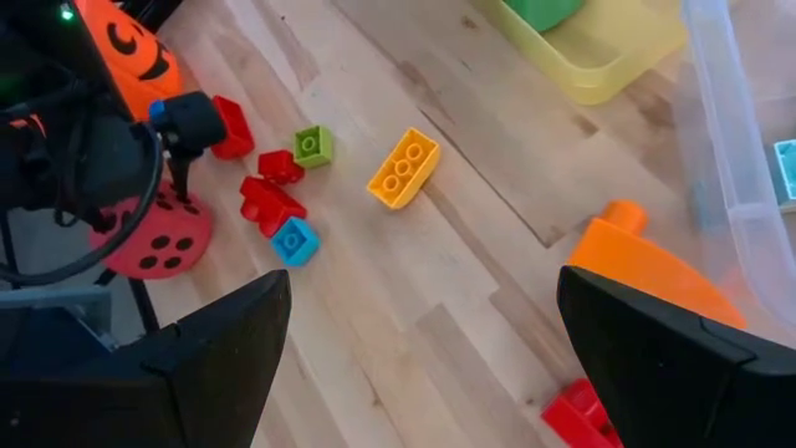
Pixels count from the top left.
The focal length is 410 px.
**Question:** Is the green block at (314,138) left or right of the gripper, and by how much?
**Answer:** Best guess: 8.8 cm to the left.

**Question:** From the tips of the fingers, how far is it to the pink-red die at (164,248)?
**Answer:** Around 37.0 cm to the pink-red die at (164,248).

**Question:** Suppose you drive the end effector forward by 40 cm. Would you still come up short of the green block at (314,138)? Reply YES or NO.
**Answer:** NO

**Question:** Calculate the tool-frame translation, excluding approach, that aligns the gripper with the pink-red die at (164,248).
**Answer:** You'd move 23.7 cm to the left and 10.7 cm down.

